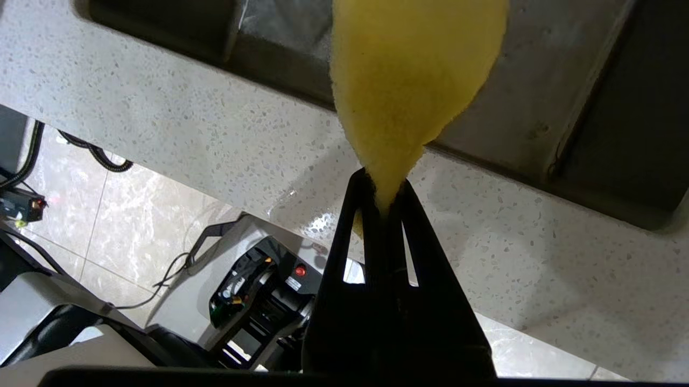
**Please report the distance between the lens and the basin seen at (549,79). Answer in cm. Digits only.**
41.8

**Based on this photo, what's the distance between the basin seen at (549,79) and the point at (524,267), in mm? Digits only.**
277

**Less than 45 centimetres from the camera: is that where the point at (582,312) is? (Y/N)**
Y

